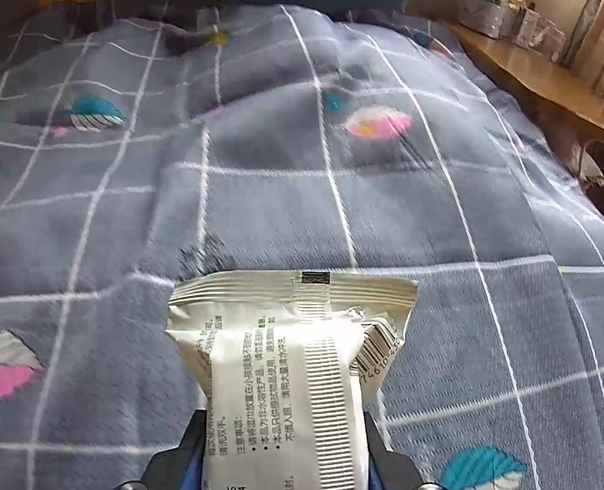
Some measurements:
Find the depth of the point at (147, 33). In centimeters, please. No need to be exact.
About 51 centimeters
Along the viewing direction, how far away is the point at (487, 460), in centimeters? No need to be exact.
About 18 centimeters
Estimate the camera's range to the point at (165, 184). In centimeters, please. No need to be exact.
About 27 centimeters
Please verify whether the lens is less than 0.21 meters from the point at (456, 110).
No
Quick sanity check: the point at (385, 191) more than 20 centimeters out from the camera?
Yes
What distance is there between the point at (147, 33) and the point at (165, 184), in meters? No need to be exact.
About 0.41 meters
